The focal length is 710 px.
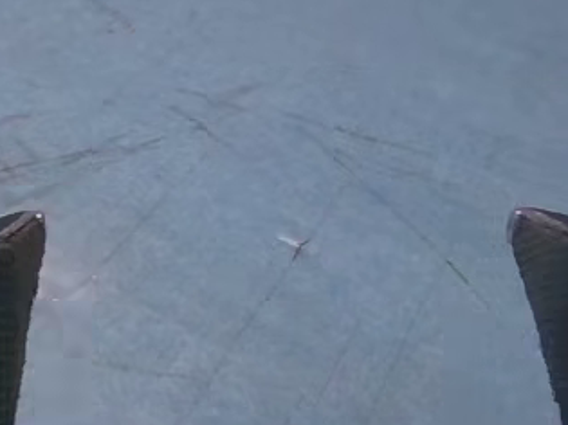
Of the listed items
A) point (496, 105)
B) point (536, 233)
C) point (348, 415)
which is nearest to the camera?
point (536, 233)

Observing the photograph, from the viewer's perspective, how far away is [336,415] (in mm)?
176

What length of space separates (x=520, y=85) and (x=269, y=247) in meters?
0.123

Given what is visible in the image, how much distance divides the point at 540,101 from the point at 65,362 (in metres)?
0.186

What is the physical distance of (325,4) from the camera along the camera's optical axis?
0.287 metres

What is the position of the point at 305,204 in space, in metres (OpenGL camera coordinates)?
(0.006, 0.003, -0.218)

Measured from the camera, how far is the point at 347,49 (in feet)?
0.883

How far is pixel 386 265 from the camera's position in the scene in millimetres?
207

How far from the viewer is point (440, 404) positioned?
0.181 metres

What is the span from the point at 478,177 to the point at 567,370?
5.66 inches

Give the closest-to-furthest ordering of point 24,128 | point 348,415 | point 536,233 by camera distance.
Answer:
point 536,233
point 348,415
point 24,128

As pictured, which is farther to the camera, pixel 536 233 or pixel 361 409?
pixel 361 409

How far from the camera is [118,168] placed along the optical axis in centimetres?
21.7

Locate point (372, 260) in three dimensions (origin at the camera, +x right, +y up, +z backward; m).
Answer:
(0.024, -0.013, -0.207)

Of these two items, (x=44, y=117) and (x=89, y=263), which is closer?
(x=89, y=263)

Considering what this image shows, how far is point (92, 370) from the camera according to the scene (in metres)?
0.174

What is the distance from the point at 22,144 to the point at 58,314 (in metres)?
0.064

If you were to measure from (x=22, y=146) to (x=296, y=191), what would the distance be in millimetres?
87

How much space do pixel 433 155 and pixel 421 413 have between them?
9.0cm

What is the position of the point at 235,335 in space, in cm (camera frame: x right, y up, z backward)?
(-1.3, -3.2, -18.6)

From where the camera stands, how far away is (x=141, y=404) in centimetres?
17.1

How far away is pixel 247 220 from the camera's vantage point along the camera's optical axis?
21.1cm
